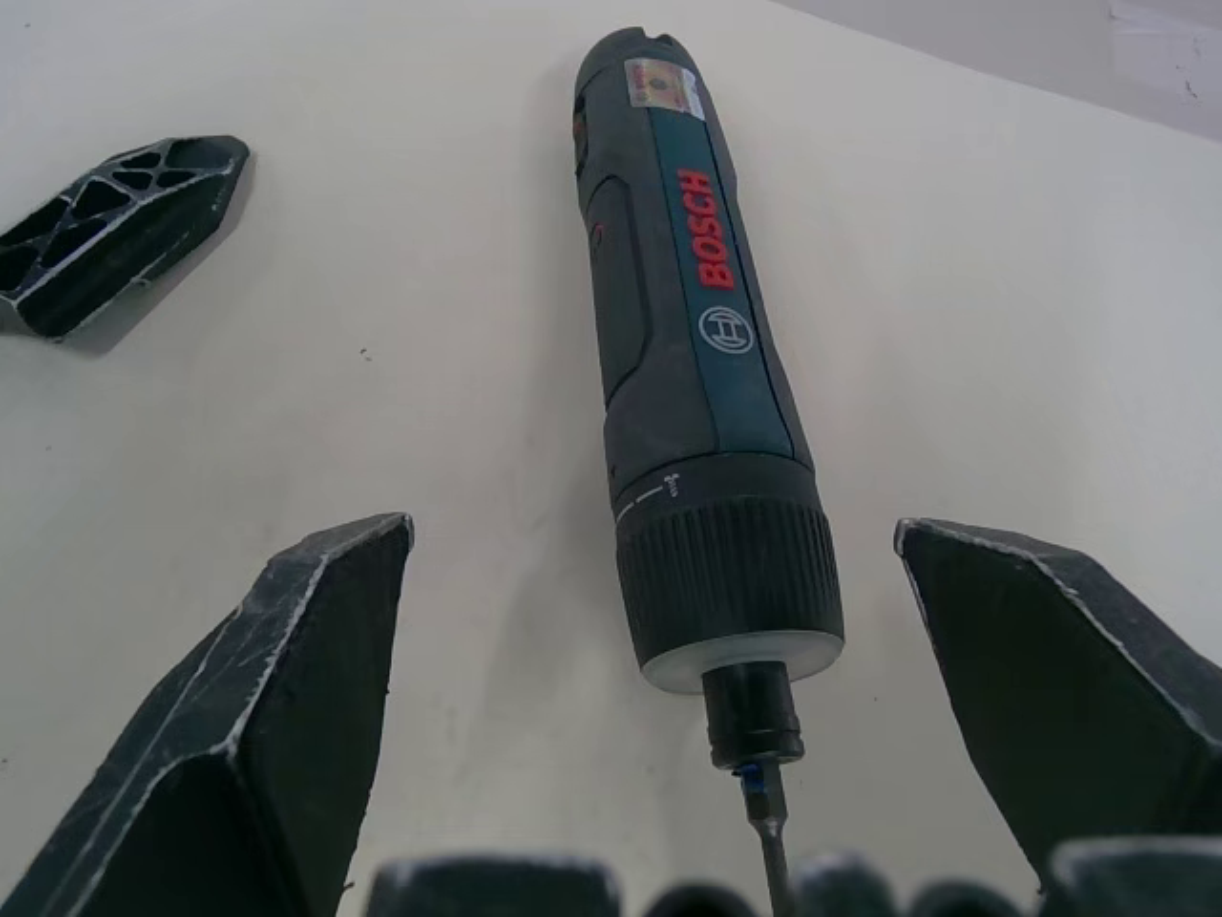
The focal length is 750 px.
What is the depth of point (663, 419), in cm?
12.9
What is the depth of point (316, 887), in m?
0.066
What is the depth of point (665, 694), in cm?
12.8
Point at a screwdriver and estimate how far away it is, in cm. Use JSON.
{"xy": [722, 535], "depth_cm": 11.5}
